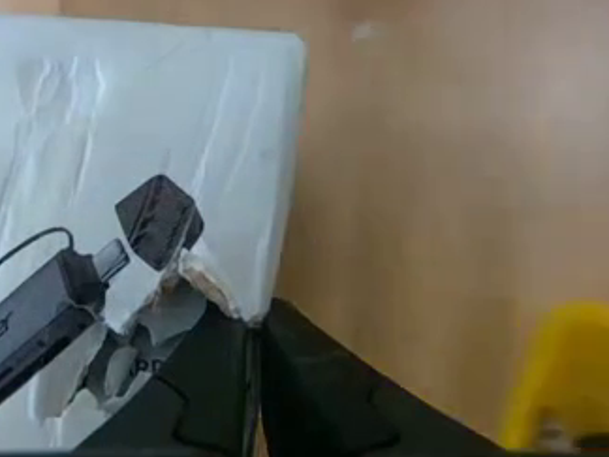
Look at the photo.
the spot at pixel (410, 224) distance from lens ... 246 millimetres.
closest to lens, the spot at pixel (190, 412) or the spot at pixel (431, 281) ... The spot at pixel (190, 412).
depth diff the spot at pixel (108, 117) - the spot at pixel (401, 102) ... -131 millimetres.
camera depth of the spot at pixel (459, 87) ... 239 millimetres.
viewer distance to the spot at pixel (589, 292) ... 234 millimetres.
